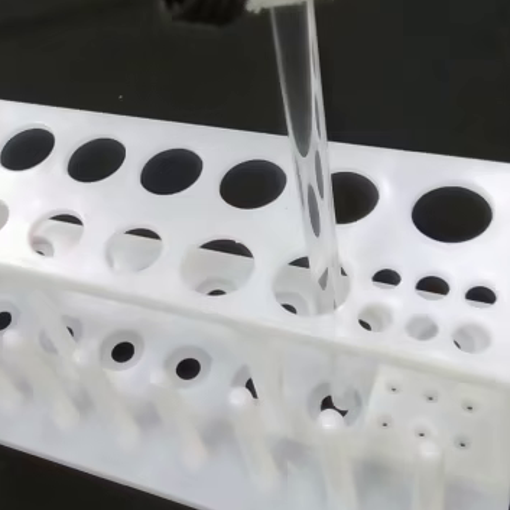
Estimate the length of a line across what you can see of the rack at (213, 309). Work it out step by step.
Physical size: about 13.3 cm
Edges: (168, 497), (216, 129)
Size in pixels = sqrt((216 - 168)^2 + (497 - 129)^2) = 371 px
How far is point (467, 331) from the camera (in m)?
0.241
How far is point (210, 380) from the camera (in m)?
0.338
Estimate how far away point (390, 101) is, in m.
0.404
